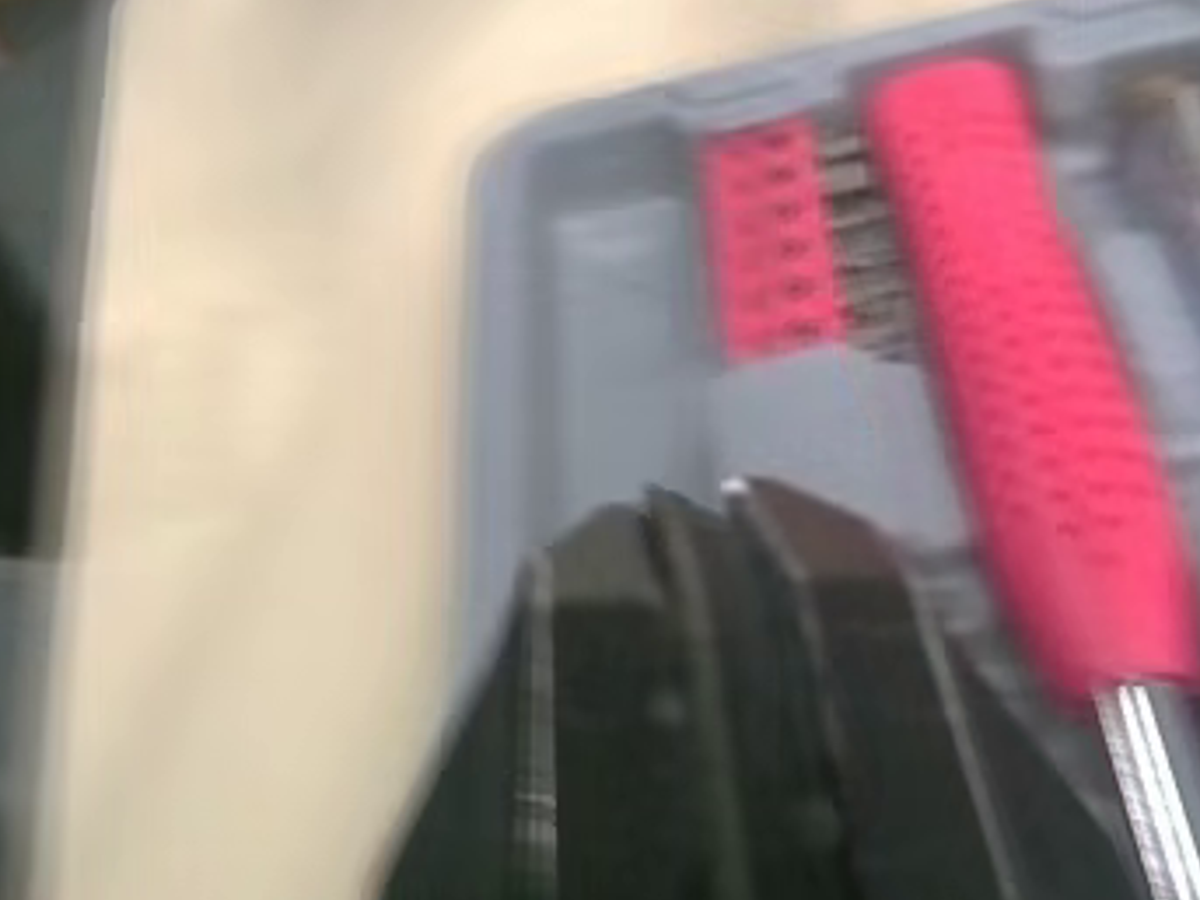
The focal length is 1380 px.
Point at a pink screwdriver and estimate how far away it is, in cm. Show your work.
Pixel: (1072, 499)
Edge pixels: (1043, 673), (1198, 627)
Span in pixels = √((1198 - 1043)² + (673 - 627)²) = 162 px
Physical span ≈ 1.6 cm
Depth = focal length · physical span / span in pixels = 1380 · 1.6 / 162 = 13.6 cm
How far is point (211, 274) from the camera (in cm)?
22.3
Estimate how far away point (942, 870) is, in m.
0.061
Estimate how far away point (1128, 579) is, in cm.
14.2
